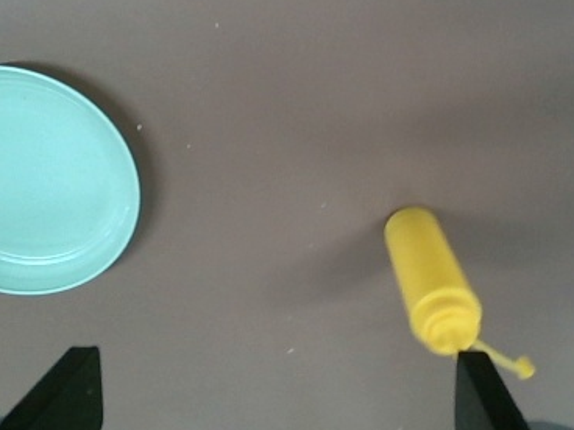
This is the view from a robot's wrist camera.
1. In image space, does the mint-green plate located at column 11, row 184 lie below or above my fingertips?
Above.
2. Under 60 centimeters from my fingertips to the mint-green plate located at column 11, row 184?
Yes.
